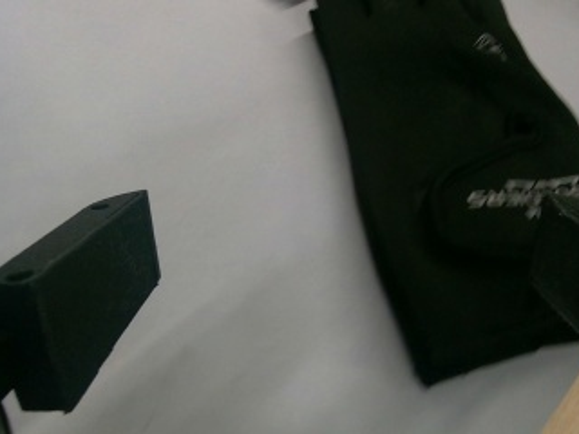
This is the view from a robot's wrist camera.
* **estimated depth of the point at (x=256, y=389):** 5.0in
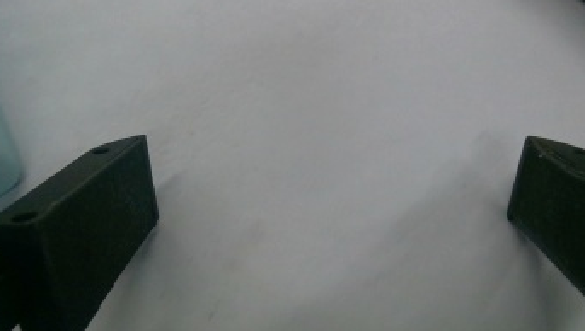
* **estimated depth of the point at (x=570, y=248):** 2.6in
